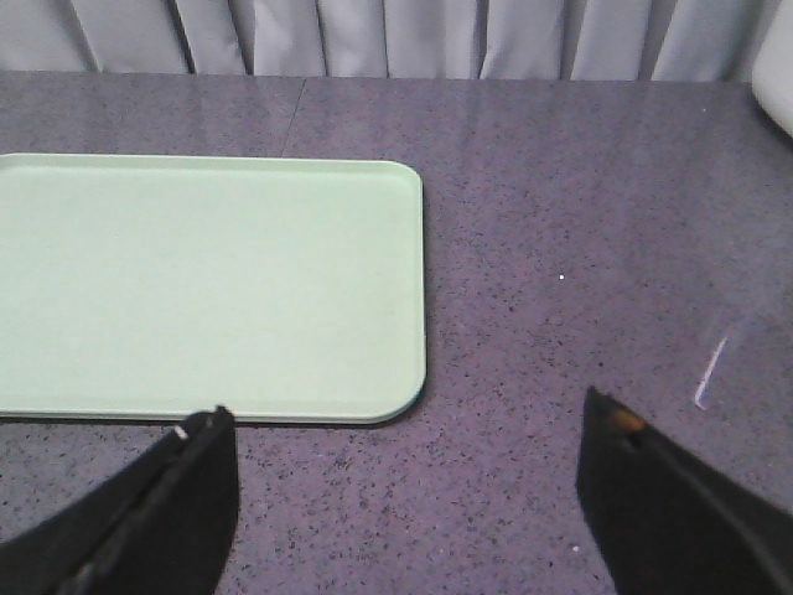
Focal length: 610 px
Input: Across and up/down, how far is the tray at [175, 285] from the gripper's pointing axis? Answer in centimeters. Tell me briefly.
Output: It's 15.5 centimeters to the left and 7.9 centimeters down.
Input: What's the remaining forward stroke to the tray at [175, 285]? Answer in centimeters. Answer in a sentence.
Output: Only counting the approach direction, the tray at [175, 285] is forward of the fingertip plane by 29.5 centimeters.
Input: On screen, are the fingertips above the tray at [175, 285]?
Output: No.
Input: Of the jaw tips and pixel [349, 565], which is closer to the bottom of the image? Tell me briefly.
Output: Pixel [349, 565] is closer to the bottom edge than the jaw tips.
